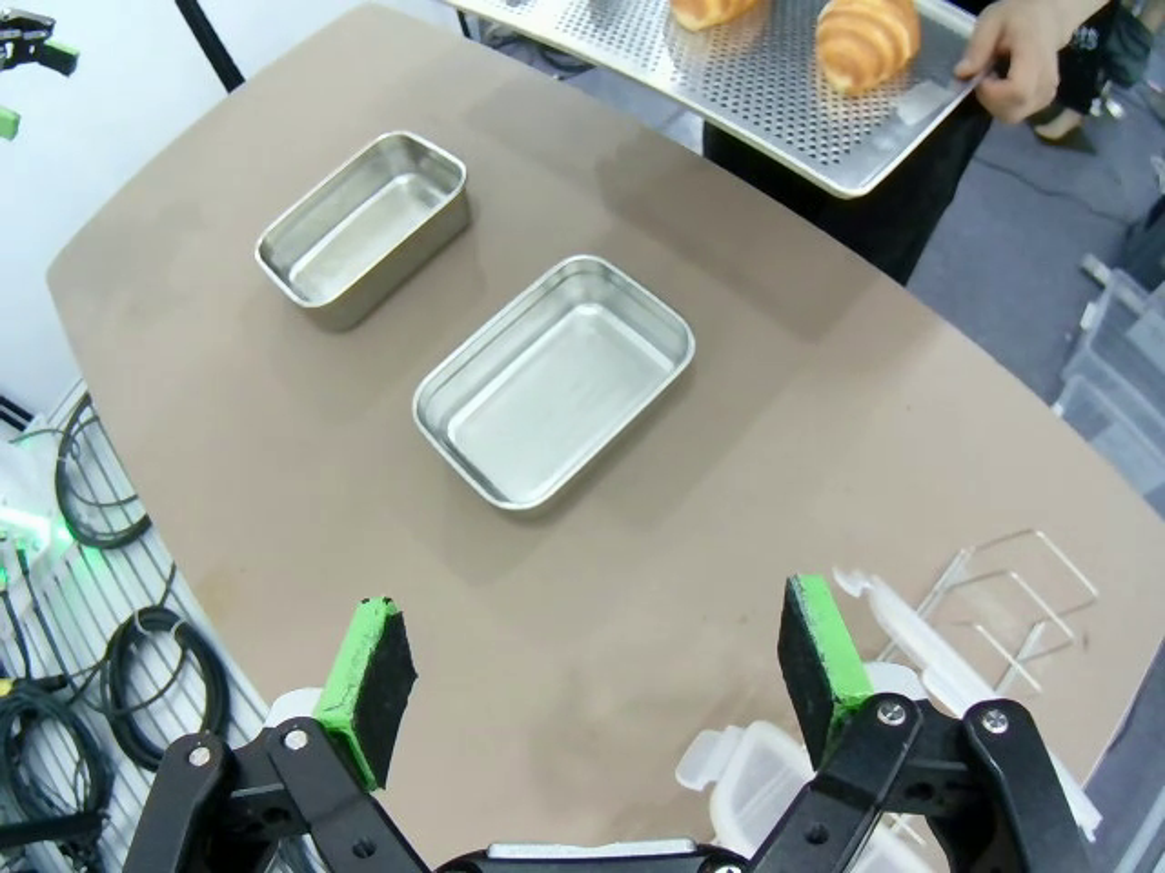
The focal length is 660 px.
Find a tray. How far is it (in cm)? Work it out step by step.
Position in the image: (559, 371)
Edge pixels: (456, 468), (646, 289)
Span in pixels = sqrt((646 - 456)^2 + (468 - 289)^2) = 261 px
Actual span: about 19.0 cm
Depth = focal length * actual span / span in pixels = 660 * 19.0 / 261 = 48.0 cm
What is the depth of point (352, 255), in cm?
57.9
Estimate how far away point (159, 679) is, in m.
0.59
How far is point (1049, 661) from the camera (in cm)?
39.0
